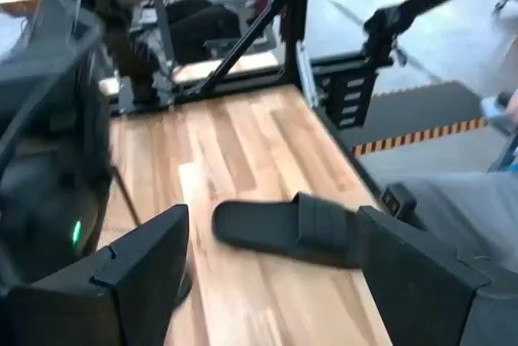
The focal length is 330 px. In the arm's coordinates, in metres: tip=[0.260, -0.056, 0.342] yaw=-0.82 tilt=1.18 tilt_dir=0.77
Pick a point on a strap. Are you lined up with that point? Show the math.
Strap: at (321, 213)
Where the gripper would land, going straight down: below the image
Gap right in the image ≈ 0.083 m
Gap up in the image ≈ 0.240 m
Image right, in the arm's axes = (cos(yaw), sin(yaw)) = (cos(-0.82), sin(-0.82)) = (0.682, -0.731)
Image up, in the arm's axes = (-sin(yaw), cos(yaw)) = (0.731, 0.682)
Move = gap right · image right + gap up · image up = 0.083 · (0.682, -0.731) + 0.240 · (0.731, 0.682) = (0.232, 0.103) m
Target = tip + move = (0.260, -0.056) + (0.232, 0.103) = (0.492, 0.047) m
Distance to move = √(0.232² + 0.103²) = 0.254 m
Lined up (within 0.02 m)? 0.254 ≥ 0.02, so no
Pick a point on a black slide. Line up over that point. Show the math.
Black slide: at (302, 228)
Where the gripper would land, going straight down: below the image
Gap right in the image ≈ 0.053 m
Gap up in the image ≈ 0.217 m
Image right, in the arm's axes = (cos(yaw), sin(yaw)) = (cos(-0.82), sin(-0.82)) = (0.682, -0.731)
Image up, in the arm's axes = (-sin(yaw), cos(yaw)) = (0.731, 0.682)
Move = gap right · image right + gap up · image up = 0.053 · (0.682, -0.731) + 0.217 · (0.731, 0.682) = (0.195, 0.109) m
Target = tip + move = (0.260, -0.056) + (0.195, 0.109) = (0.455, 0.053) m
Distance to move = √(0.195² + 0.109²) = 0.223 m
Lined up before moving (within 0.02 m)? 0.223 ≥ 0.02, so no
